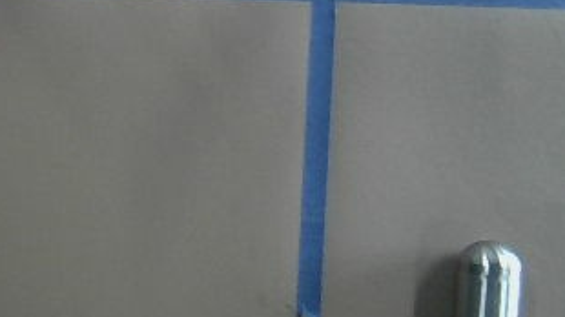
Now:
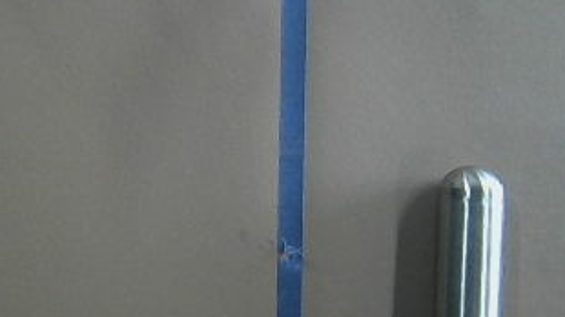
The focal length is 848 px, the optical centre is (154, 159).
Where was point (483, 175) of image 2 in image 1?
[502, 252]
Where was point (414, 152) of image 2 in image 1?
[434, 223]
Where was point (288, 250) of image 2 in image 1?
[306, 316]
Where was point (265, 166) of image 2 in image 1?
[286, 233]
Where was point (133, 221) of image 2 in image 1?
[155, 282]
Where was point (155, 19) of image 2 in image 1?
[183, 85]
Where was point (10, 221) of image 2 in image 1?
[34, 278]
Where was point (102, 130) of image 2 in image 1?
[128, 192]
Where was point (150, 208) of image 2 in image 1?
[172, 270]
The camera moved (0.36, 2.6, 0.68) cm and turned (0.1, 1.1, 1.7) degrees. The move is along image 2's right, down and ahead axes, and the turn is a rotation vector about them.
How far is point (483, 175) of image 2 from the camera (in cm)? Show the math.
Same point in image 1: (502, 252)
Lens distortion: small
Corrected for the turn = (502, 252) rotated by (-0.1, -1.1, -1.7) degrees = (486, 243)
Disparity in y = 243 − 175 = 68 px
Pixels from centre = 243 − 159 = 84 px
Depth = (focal length × move down − pixels from centre × move ahead) / disparity = (848 × 2.6 − 84 × 0.68) / 68 = (2204.8 − 57.12) / 68 = 2147.68 / 68 = 31.6 cm
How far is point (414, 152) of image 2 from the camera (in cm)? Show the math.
Same point in image 1: (434, 223)
Lens distortion: small
Corrected for the turn = (434, 223) rotated by (-0.1, -1.1, -1.7) degrees = (418, 216)
Disparity in y = 216 − 152 = 64 px
Pixels from centre = 216 − 159 = 57 px
Depth = (focal length × move down − pixels from centre × move ahead) / disparity = (848 × 2.6 − 57 × 0.68) / 64 = (2204.8 − 38.76) / 64 = 2166.04 / 64 = 33.8 cm
